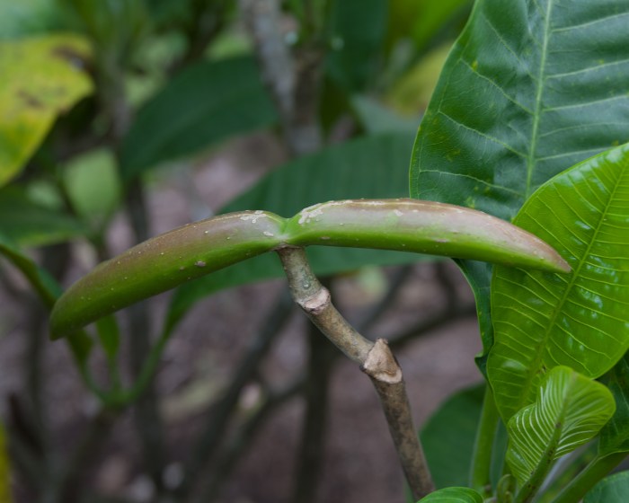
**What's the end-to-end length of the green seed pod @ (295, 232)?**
Approximately 22.1 centimetres.

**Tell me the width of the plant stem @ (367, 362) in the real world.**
I'd say 1.6 centimetres.

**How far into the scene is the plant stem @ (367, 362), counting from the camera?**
I'd estimate 52.3 centimetres.

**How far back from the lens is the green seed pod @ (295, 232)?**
Its depth is about 49.3 centimetres.

